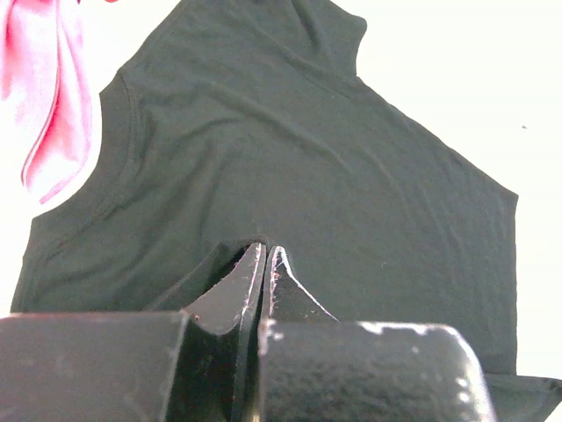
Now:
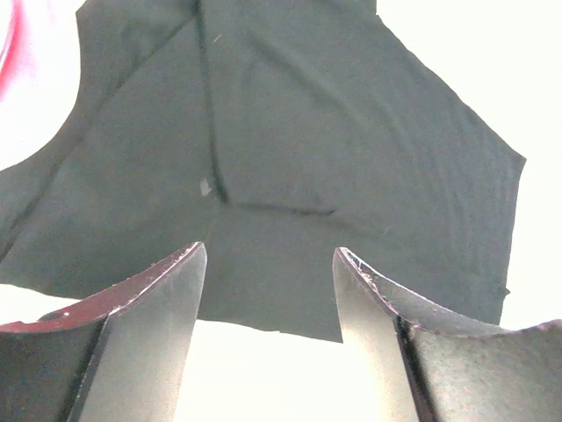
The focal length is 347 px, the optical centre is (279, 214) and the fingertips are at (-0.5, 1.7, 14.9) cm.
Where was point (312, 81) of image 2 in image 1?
[298, 135]
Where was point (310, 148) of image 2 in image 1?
[300, 192]
